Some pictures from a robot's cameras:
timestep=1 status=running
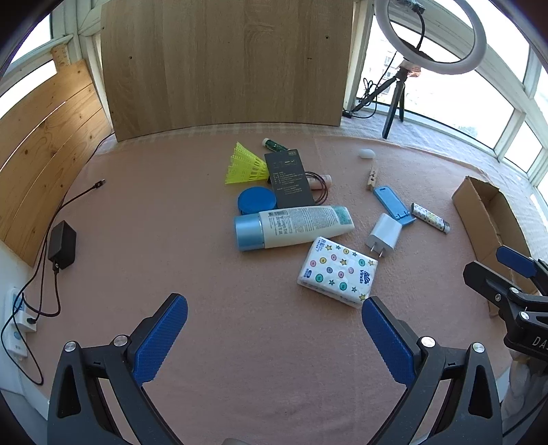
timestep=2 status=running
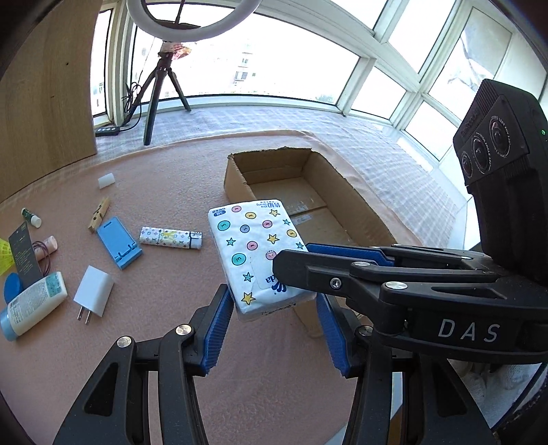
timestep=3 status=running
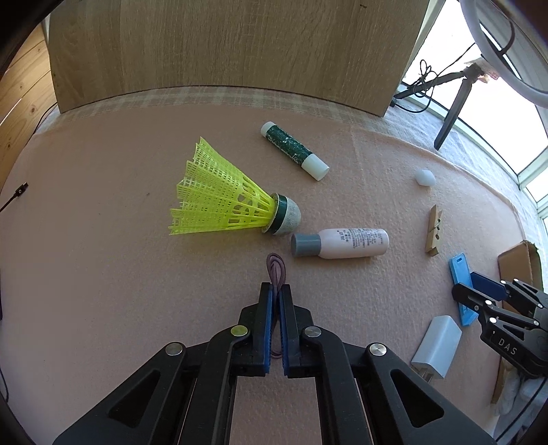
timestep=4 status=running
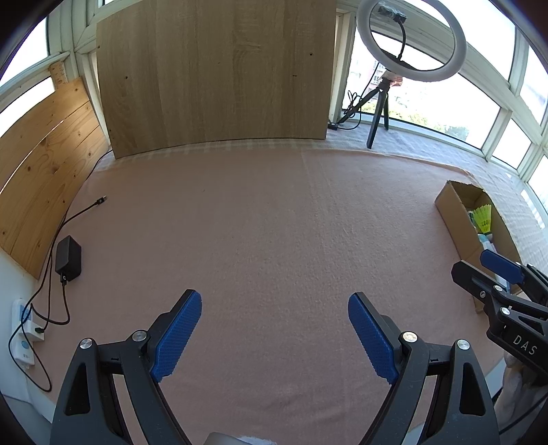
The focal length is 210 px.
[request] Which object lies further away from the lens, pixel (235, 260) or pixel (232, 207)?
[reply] Pixel (232, 207).
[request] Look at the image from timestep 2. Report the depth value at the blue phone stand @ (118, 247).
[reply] 206 mm.
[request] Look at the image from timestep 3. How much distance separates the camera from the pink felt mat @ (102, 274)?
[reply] 114 mm.
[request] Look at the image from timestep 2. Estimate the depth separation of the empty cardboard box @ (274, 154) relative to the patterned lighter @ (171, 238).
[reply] 84 mm.
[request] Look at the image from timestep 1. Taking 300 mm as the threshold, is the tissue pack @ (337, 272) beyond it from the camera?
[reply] No.
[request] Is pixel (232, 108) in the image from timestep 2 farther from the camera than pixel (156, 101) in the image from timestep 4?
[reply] Yes.
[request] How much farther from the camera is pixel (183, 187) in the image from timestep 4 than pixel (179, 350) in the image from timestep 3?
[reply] 290 mm.
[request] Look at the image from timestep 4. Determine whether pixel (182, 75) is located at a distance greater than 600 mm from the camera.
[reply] No.
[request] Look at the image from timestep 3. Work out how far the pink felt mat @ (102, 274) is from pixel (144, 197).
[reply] 68 mm.
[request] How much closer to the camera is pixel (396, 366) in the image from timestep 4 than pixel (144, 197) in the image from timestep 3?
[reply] 86 mm.
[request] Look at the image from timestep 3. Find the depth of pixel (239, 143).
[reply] 177 mm.
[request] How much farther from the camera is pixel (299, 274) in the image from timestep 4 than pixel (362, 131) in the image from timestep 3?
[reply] 48 mm.
